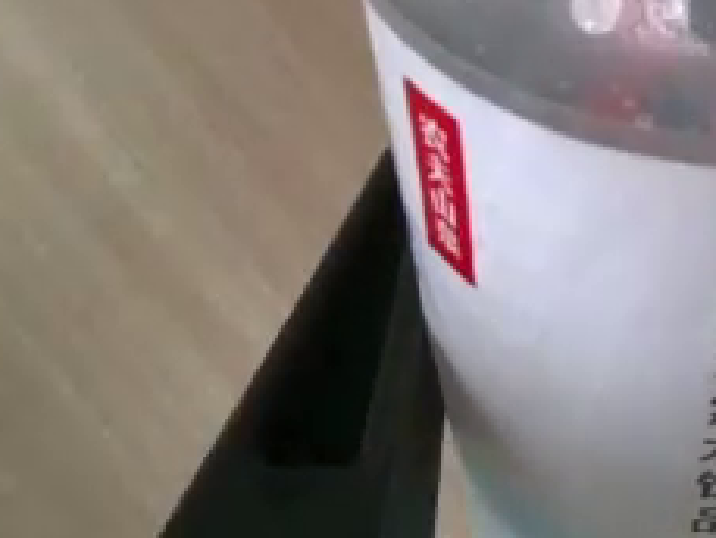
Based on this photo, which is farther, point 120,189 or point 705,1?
point 120,189

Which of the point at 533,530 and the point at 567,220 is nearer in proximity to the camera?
the point at 567,220

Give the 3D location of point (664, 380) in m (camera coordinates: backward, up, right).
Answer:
(-0.074, -0.008, 0.023)

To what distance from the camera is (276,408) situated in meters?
0.088

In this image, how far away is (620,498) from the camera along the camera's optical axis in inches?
3.48

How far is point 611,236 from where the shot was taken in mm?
65

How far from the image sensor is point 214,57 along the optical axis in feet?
1.399

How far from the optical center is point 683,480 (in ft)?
0.274

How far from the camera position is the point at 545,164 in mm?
64

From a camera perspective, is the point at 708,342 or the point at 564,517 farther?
the point at 564,517

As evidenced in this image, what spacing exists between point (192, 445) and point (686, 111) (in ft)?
1.104

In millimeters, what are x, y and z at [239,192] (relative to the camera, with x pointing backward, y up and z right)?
(-411, 30, -43)

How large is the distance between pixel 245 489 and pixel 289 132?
13.82 inches

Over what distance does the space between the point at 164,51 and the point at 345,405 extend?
0.353 metres

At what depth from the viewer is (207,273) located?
399mm

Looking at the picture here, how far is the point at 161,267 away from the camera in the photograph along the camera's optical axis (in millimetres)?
395

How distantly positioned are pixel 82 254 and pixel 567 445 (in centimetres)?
32.3

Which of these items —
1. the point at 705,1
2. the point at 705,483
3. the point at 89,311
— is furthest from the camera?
the point at 89,311

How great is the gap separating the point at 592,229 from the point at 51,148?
0.356 metres

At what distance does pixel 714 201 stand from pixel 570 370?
0.023 metres

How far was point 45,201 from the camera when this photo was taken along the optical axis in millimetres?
392

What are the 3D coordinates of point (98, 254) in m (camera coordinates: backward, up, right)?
(-0.391, 0.006, -0.088)

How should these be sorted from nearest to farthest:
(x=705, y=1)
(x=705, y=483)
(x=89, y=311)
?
(x=705, y=1) → (x=705, y=483) → (x=89, y=311)
